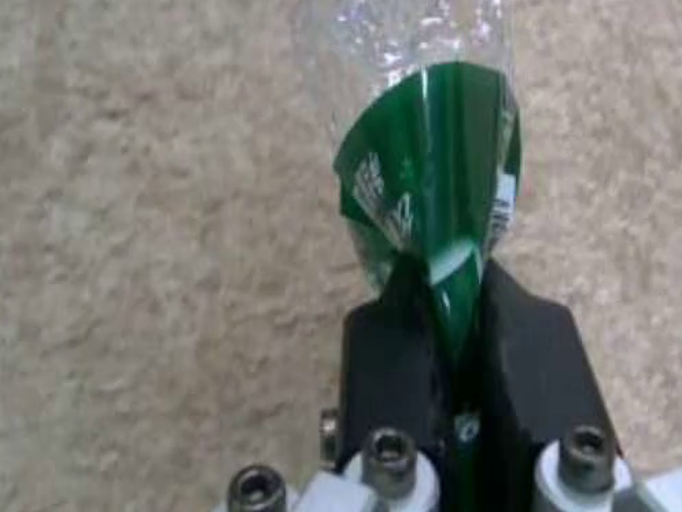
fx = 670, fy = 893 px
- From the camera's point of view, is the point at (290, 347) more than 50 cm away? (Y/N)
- N
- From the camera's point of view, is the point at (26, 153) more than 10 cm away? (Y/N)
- Y
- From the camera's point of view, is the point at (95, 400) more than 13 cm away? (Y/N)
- Y
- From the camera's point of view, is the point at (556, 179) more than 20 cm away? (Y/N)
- Y
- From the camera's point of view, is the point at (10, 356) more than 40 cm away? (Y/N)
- N
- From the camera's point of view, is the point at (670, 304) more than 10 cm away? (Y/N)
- Y
